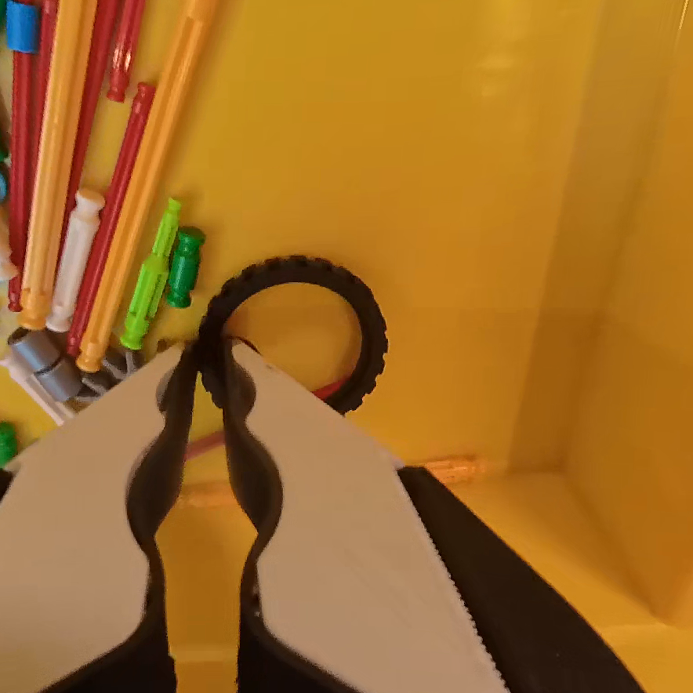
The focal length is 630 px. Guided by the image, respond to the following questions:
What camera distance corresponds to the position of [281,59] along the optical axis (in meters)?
0.124

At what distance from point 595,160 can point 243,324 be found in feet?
0.262

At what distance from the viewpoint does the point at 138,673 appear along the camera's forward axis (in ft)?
0.206

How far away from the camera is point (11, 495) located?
0.266ft

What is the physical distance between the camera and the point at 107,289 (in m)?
0.134

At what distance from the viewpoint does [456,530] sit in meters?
0.088

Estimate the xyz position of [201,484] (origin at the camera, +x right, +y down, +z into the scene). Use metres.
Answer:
(-0.043, 0.040, 0.177)

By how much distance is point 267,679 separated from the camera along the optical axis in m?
0.069

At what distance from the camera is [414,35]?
12.7 centimetres

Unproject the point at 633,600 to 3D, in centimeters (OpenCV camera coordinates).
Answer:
(6.5, 6.1, 16.0)

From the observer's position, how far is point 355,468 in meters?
0.098

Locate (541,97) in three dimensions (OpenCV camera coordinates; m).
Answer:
(0.034, -0.046, 0.137)

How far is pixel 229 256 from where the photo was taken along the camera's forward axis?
0.142m
